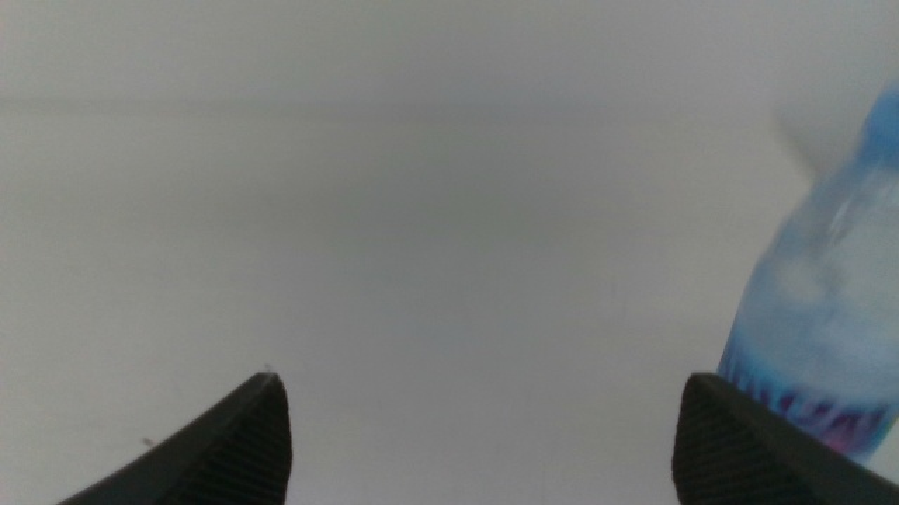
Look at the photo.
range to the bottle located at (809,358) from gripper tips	15.8 centimeters.
